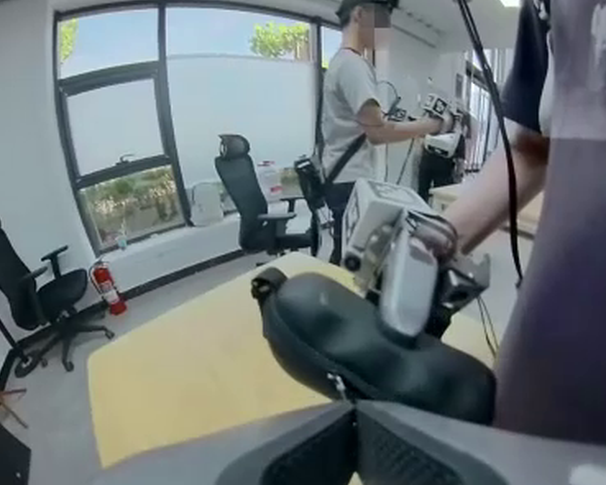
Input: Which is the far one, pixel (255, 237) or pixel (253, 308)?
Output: Pixel (255, 237).
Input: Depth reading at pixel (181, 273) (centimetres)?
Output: 229 cm.
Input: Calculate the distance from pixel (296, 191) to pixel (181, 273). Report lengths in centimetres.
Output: 149 cm.
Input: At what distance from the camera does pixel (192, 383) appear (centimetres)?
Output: 34 cm.
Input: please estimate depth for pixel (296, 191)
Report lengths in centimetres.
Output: 286 cm.
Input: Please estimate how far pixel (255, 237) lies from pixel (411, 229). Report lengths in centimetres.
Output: 157 cm.
